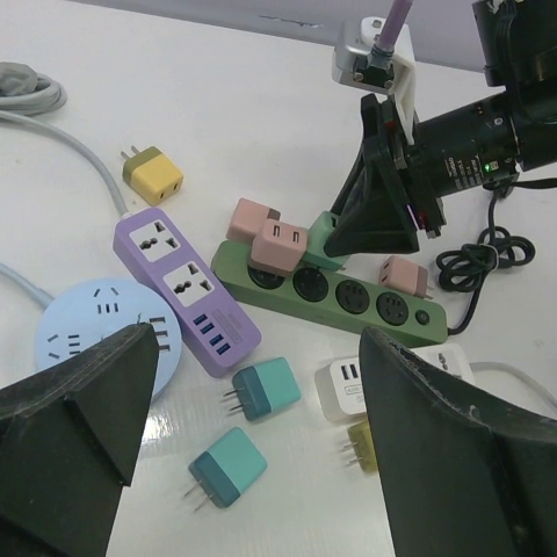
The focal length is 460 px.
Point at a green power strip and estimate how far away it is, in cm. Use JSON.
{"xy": [328, 298], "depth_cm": 43.6}
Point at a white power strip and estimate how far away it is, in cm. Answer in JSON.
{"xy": [339, 382], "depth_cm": 39.6}
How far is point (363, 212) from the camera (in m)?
0.356
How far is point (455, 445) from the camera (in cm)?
6.9
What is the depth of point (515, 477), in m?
0.051
